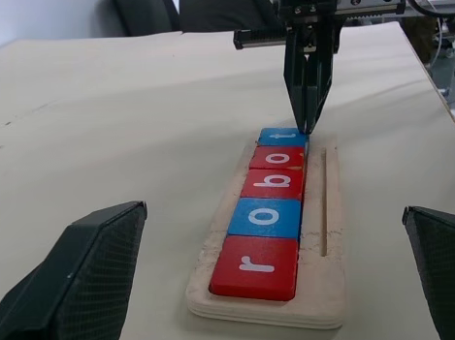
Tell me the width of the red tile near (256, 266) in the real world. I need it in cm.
3 cm.
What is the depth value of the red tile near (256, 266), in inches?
6 in.
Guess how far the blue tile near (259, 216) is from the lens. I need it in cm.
17 cm.
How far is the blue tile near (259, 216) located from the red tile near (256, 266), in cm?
3 cm.
